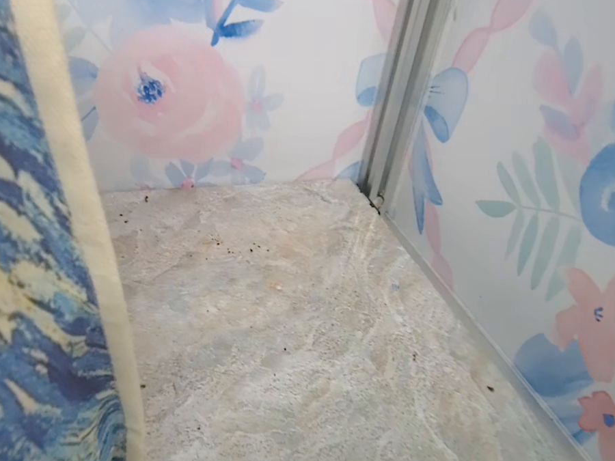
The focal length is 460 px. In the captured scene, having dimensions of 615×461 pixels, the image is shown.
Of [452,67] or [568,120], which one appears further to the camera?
[452,67]

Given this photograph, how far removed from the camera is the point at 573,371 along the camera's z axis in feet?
1.180

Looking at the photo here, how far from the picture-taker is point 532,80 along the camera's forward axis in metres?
0.385

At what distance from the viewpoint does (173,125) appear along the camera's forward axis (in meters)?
0.466

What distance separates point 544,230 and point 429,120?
16.9cm

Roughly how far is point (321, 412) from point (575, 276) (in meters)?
0.207

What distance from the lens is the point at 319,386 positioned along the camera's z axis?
0.301 metres

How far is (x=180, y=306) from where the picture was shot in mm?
336

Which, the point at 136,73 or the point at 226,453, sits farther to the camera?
the point at 136,73

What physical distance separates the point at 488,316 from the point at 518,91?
0.178m

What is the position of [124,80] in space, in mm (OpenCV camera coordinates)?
(-178, -132, 430)

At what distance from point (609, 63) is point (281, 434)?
0.986 feet

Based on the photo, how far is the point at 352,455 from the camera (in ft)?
0.871

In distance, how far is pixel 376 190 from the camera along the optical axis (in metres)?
0.560

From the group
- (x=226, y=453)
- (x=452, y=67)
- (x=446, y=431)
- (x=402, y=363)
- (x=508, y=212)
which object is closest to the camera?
(x=226, y=453)

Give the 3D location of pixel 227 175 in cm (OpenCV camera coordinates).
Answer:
(-9.3, -5.5, 51.2)

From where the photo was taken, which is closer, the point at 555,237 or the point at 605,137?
the point at 605,137

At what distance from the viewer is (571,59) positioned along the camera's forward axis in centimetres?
35.6

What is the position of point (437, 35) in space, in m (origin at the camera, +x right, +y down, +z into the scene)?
(0.119, -0.172, 0.481)

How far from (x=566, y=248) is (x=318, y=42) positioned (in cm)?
28.5

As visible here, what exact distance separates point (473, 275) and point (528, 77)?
0.531ft

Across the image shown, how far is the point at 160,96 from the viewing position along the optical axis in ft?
1.474

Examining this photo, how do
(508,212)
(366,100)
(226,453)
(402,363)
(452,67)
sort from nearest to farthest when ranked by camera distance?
1. (226,453)
2. (402,363)
3. (508,212)
4. (452,67)
5. (366,100)
